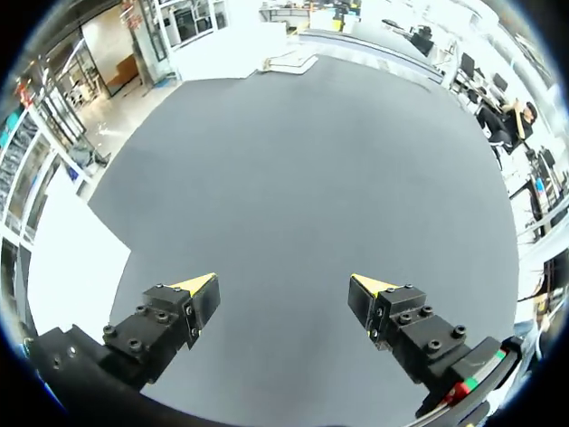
Operator: Kindly provide the distance between the surface at x=322, y=175 and the surface at x=343, y=125. In inches, please. A rough figure will do. Digits only.
Robot: 6
Operator: What's the depth of the surface at x=322, y=175 in this frame, in inches? A rough figure will do. Digits only.
Robot: 13
Operator: what's the gap in depth from the surface at x=396, y=294 to the surface at x=226, y=69
In inches, please. A rough figure will do. Digits only.
Robot: 17
Operator: From where the camera stands, is the surface at x=155, y=298 or the surface at x=236, y=320 closer?
Robot: surface at x=155, y=298
Operator: What's the depth of the surface at x=145, y=113 in this frame, in inches? A rough figure will do. Digits only.
Robot: 80
Operator: Let me know the depth of the surface at x=343, y=125. In inches, please. A rough figure will do. Digits only.
Robot: 16
